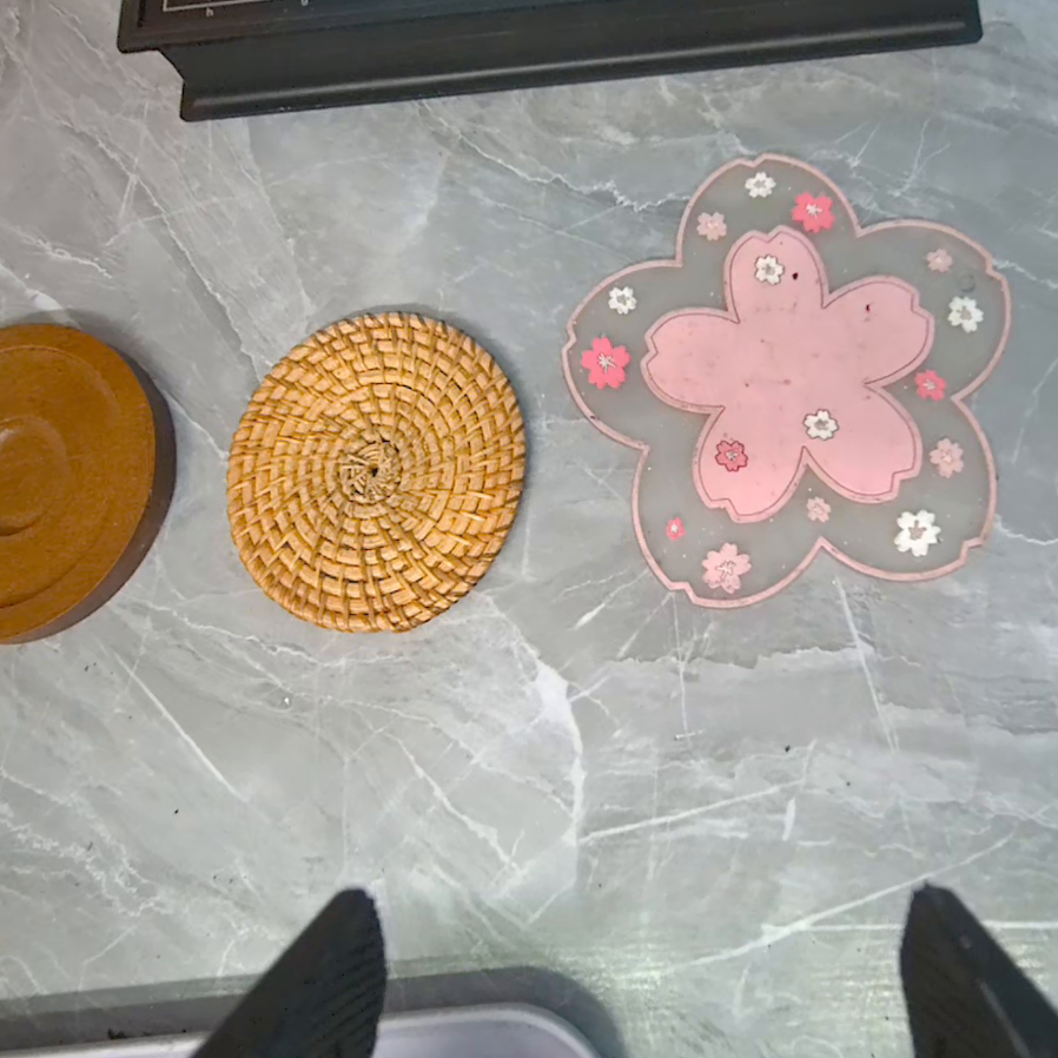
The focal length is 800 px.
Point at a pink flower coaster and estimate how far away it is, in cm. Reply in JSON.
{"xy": [788, 358], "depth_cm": 27.7}
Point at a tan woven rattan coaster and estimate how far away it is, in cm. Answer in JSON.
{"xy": [379, 442], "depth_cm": 27.8}
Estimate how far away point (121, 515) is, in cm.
27.4
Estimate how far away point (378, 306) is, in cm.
29.6
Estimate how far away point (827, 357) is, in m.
0.275
